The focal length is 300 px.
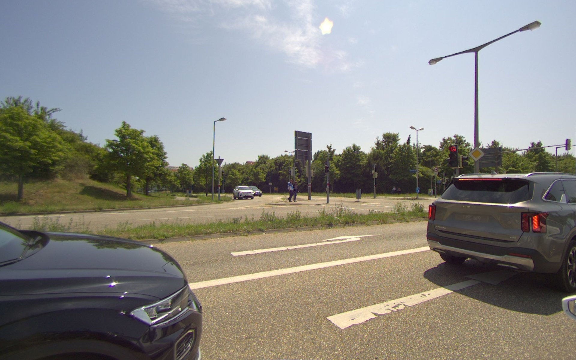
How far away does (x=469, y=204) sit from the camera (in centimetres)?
460

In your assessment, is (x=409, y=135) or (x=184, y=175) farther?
(x=409, y=135)

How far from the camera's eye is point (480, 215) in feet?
14.5

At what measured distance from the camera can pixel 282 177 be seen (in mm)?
77787

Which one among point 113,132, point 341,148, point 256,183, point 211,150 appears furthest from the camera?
point 256,183

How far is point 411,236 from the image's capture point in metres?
8.51

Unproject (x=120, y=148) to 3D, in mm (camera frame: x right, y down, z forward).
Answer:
(-15736, -2983, 27353)

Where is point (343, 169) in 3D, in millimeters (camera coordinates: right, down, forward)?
(10956, -2459, 60736)

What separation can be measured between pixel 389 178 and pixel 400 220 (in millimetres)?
50537

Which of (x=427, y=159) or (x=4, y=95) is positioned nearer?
(x=4, y=95)

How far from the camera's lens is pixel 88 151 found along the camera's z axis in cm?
3203

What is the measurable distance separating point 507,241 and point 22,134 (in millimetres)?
27599

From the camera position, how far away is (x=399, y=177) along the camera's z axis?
193 ft

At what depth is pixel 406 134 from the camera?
222 feet

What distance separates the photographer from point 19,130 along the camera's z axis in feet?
65.6

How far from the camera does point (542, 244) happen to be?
3977mm

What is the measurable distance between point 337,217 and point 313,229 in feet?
6.32

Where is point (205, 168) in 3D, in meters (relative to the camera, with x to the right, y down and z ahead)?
(-12.01, -1.82, 41.93)

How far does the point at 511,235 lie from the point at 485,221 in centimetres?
37

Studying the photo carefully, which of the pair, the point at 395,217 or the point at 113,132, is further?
the point at 113,132

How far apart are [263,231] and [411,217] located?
6.90m

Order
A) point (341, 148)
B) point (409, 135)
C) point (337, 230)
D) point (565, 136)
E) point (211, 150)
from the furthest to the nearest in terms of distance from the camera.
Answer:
1. point (409, 135)
2. point (341, 148)
3. point (211, 150)
4. point (565, 136)
5. point (337, 230)

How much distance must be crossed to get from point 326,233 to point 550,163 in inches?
3292
